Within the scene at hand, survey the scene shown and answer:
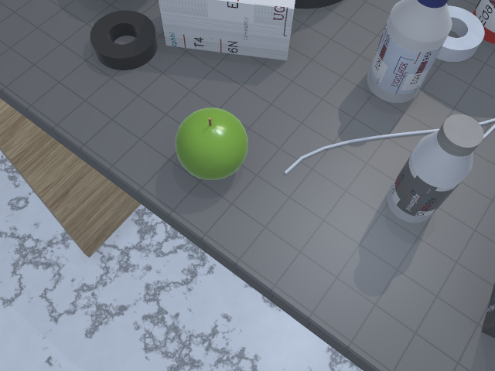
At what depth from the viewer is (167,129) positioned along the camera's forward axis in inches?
19.82

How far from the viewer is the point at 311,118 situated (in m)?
0.514

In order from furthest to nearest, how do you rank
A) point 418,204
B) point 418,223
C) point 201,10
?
point 201,10
point 418,223
point 418,204

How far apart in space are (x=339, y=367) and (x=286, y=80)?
82.7 cm

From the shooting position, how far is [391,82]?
1.645 ft

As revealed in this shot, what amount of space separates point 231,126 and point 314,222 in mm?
119

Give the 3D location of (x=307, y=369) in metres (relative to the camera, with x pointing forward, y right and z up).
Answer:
(1.133, 0.140, -0.430)

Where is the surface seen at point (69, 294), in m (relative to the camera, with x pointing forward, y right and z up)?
(1.201, -0.441, -0.270)

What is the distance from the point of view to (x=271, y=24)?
505 mm

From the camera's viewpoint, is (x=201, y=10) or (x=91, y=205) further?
(x=91, y=205)

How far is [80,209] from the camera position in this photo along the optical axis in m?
1.077

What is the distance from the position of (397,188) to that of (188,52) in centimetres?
27.9

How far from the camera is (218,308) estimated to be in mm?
1195

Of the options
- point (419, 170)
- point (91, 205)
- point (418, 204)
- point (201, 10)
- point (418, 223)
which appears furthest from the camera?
point (91, 205)

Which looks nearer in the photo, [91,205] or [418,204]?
[418,204]

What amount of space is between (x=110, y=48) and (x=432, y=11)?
1.074 ft

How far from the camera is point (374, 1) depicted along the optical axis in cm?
59.8

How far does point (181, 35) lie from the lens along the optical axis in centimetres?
53.7

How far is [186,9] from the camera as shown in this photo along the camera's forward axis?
1.652ft

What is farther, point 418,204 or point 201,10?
point 201,10

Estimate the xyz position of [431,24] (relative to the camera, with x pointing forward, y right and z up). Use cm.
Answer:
(43.8, 16.6, 14.5)

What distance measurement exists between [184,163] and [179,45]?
17.8cm

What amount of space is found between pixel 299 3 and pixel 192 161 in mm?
270
